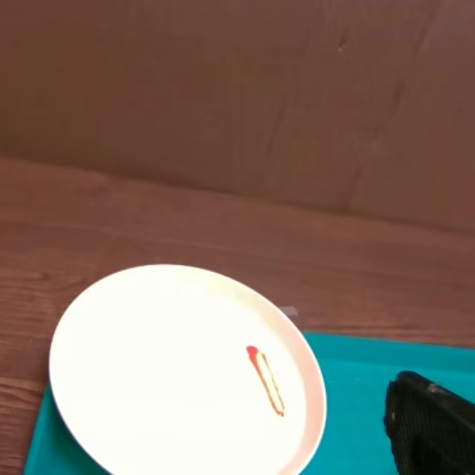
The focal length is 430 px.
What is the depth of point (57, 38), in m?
0.511
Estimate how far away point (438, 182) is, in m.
0.622
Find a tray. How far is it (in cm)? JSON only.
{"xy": [360, 362], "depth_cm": 36.1}
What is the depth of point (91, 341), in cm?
29.8
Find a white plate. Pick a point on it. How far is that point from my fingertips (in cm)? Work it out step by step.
Where the fingertips would meet: pixel (176, 390), depth ≈ 9.5 cm
White plate: pixel (170, 407), depth ≈ 27.9 cm
Ahead = object depth - fingertip depth = 27.9 - 9.5 = 18.4 cm
Right of the fingertips ≈ -0.5 cm
Down from the fingertips ≈ 7.6 cm
Distance = √(ahead² + right² + down²) = √(18.4² + (-0.5)² + 7.6²) = 19.9 cm
